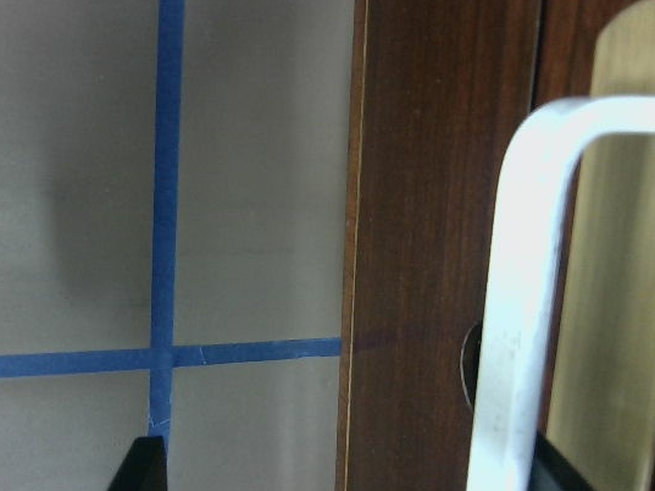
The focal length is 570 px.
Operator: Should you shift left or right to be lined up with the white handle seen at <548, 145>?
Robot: right
